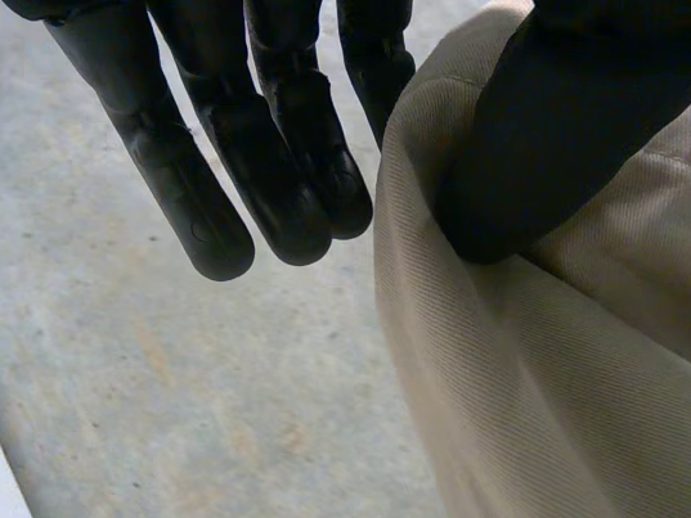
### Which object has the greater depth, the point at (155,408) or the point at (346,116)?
point at (346,116)

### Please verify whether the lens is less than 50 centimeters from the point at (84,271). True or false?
False.

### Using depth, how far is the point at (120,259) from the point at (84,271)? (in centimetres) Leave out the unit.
5.3

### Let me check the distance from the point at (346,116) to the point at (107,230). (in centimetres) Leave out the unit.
38.6

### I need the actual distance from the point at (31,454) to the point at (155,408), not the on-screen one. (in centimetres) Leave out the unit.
16.8

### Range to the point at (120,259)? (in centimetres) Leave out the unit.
71.0

